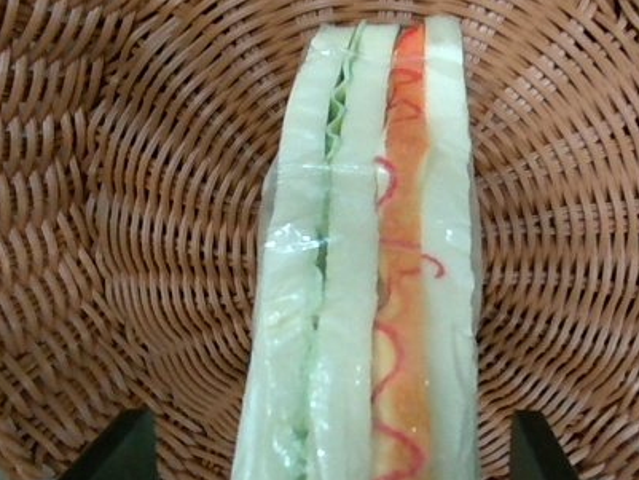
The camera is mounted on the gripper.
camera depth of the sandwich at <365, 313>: 133 mm
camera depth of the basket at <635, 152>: 199 mm
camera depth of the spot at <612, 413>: 223 mm
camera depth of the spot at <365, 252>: 140 mm
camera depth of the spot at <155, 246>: 236 mm
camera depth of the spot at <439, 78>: 169 mm
